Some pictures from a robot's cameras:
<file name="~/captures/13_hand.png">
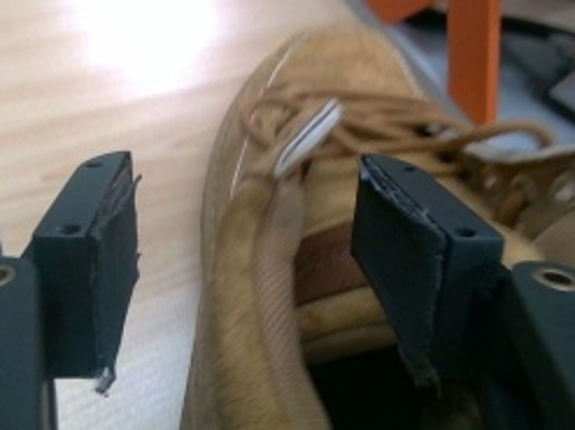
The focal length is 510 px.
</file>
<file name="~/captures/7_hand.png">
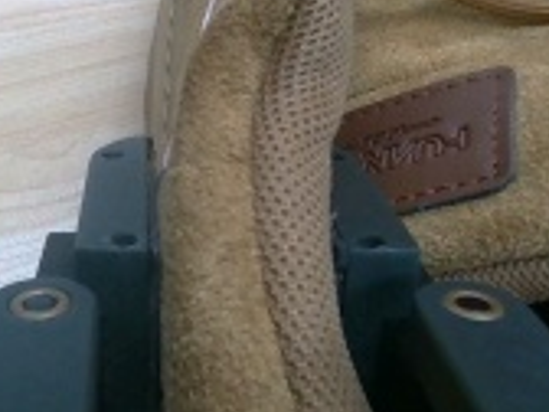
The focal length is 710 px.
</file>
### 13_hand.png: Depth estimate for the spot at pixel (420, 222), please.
8.8 centimeters.

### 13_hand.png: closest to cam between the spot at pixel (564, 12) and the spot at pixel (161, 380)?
The spot at pixel (161, 380).

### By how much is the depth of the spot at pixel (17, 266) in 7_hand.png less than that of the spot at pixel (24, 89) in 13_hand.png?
8.8 centimeters.

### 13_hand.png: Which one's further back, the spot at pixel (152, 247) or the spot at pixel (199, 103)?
The spot at pixel (199, 103).

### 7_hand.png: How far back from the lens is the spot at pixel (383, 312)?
8.5 centimeters.

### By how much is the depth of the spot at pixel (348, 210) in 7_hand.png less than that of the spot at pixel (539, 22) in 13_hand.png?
22.4 centimeters.

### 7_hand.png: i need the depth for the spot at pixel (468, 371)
6.8 centimeters.

